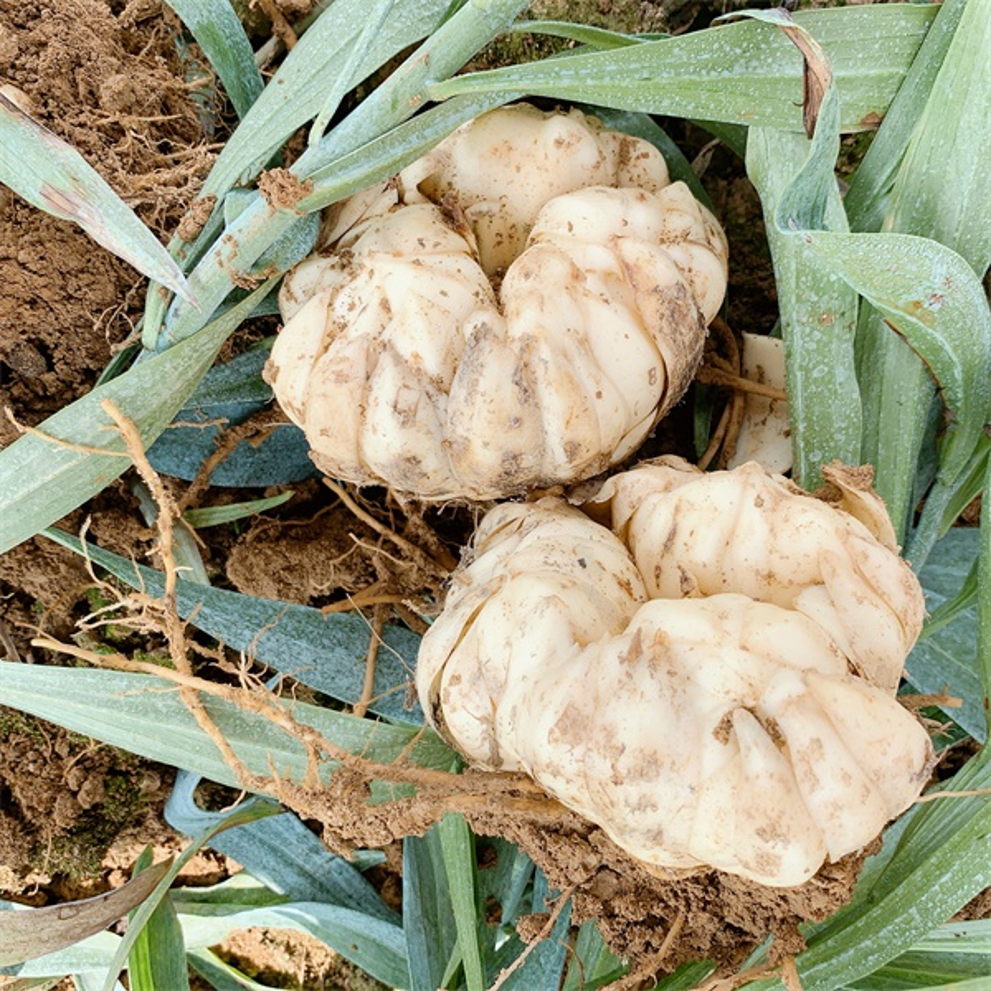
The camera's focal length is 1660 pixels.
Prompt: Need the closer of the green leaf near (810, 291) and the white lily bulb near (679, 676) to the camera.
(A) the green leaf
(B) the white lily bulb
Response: B

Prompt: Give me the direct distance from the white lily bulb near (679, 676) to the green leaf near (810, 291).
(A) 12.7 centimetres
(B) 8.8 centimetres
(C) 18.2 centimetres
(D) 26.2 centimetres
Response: B

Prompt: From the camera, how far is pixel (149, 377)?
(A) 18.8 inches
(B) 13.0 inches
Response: B

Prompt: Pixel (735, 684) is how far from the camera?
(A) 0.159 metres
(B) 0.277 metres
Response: B

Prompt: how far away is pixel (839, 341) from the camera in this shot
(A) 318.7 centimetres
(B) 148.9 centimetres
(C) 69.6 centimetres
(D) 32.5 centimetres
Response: D

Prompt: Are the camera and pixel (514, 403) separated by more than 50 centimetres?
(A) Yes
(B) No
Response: B

